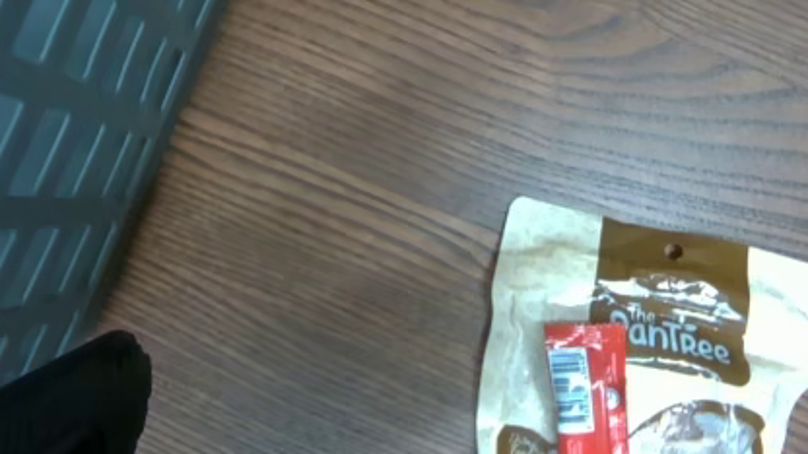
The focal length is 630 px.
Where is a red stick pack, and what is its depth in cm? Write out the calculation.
Position in the image: (583, 346)
Edge pixels: (556, 409), (624, 407)
Span in the image = sqrt((624 - 556)^2 + (409 - 407)^2) = 68 px
Actual span ≈ 2.8 cm
Distance from the camera = focal length * actual span / span in the image = 630 * 2.8 / 68 = 25.9 cm
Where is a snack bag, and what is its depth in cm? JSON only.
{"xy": [723, 307], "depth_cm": 27.7}
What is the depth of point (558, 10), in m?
0.31
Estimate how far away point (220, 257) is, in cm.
29.0
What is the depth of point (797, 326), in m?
0.28
